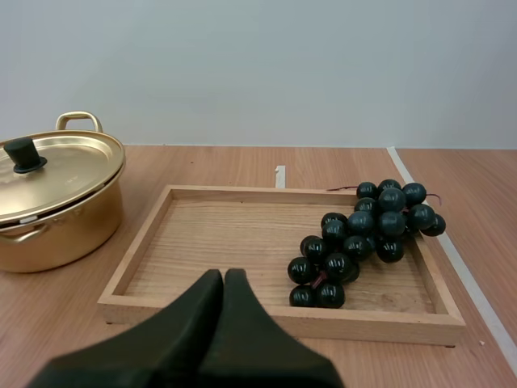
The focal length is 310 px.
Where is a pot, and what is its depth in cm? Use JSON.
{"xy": [60, 174], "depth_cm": 28.7}
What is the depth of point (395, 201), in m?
0.256
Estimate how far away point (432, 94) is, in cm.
42.9
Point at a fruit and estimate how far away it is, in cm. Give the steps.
Location: (302, 272)
Endpoints: (291, 261), (311, 281)
Span in pixels = √((311 − 291)² + (281 − 261)²) = 28 px
Real span ≈ 2.1 cm
Distance from the camera = focal length × real span ÷ span in pixels = 310 × 2.1 ÷ 28 = 23.2 cm
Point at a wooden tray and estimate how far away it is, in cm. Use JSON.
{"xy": [198, 229], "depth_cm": 32.1}
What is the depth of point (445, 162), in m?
0.435
